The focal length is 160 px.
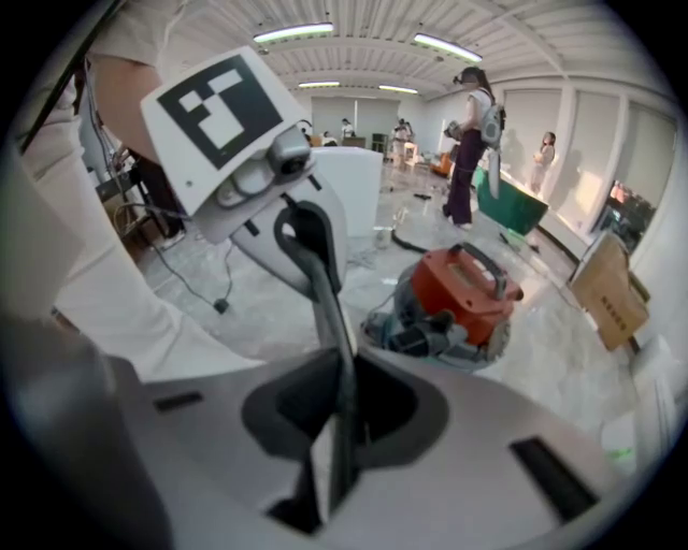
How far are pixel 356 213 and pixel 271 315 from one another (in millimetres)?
838

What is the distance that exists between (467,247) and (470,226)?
1592 mm

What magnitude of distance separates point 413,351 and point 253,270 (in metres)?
0.970

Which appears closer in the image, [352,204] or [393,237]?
[352,204]

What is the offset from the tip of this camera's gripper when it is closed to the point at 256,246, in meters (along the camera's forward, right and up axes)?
(0.003, -0.061, 0.071)

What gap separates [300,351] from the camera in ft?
1.915

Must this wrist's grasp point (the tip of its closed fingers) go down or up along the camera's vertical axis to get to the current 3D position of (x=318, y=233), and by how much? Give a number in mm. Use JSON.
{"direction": "up", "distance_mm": 88}

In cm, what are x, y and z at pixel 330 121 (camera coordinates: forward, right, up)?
(500.1, -71.5, 585.2)

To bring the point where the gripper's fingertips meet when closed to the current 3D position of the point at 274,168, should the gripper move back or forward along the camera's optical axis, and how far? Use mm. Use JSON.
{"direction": "back", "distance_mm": 18}

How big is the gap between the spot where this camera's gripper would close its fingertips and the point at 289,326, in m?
0.640

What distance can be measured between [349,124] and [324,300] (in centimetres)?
735.7

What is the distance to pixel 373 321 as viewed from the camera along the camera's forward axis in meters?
0.594

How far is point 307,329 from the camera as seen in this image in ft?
2.156

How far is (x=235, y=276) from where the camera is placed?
0.859 metres

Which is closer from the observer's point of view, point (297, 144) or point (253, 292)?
point (297, 144)

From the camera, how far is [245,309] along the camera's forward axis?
27.80 inches

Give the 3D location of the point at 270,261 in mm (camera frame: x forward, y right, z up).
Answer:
(118, -61, 7)

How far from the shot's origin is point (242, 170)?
0.080 meters

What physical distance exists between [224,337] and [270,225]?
771mm

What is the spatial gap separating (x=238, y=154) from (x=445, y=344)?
33.4 cm

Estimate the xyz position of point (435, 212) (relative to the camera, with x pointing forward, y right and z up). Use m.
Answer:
(1.675, 1.006, 0.674)

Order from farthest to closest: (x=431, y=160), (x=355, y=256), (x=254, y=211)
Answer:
(x=431, y=160), (x=355, y=256), (x=254, y=211)

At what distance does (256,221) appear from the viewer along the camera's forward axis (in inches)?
4.16

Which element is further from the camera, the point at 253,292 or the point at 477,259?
the point at 253,292

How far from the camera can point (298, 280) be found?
135 millimetres

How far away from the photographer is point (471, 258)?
32.3 centimetres

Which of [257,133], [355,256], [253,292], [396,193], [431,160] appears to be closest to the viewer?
[257,133]
